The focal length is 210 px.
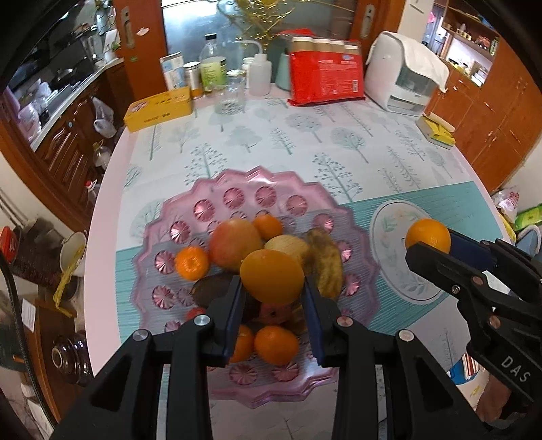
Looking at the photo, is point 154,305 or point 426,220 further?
point 154,305

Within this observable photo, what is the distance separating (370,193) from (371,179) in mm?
37

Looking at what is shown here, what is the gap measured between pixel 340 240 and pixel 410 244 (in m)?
0.141

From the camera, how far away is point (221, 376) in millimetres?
167

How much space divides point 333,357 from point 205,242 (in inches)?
9.06

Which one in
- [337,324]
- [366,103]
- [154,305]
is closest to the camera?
[337,324]

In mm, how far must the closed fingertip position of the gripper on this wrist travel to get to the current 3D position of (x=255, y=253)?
29

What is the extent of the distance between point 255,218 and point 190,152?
233mm

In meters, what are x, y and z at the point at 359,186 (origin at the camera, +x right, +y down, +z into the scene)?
(0.169, -0.082, 0.362)

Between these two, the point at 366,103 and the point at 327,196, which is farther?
the point at 366,103

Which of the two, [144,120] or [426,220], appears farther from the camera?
[144,120]

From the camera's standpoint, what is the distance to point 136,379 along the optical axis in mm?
43

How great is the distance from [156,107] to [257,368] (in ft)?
1.851

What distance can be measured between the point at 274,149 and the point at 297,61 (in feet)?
0.865

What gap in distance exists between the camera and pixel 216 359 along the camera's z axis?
2.59 inches

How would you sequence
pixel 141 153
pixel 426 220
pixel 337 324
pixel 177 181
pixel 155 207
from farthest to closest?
pixel 141 153 > pixel 177 181 > pixel 155 207 > pixel 426 220 > pixel 337 324

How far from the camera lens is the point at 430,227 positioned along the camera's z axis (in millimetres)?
101

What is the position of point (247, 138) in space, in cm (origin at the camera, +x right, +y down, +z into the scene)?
(-4.7, -19.1, 40.5)

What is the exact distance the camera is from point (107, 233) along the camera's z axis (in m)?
0.282

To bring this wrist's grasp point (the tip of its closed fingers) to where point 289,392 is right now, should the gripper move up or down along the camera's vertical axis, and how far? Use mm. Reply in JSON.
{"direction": "down", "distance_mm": 116}

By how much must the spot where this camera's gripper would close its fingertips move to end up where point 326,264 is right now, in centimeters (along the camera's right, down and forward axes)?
(6.3, 0.4, 9.1)

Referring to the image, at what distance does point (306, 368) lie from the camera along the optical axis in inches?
6.93

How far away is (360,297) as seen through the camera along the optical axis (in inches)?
8.24

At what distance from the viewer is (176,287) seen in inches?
8.84

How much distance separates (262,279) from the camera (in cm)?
10.6

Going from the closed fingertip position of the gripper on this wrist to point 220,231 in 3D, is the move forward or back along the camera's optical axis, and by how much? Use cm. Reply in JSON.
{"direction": "forward", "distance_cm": 9.6}

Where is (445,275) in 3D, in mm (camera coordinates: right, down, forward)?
(94, 25, 80)
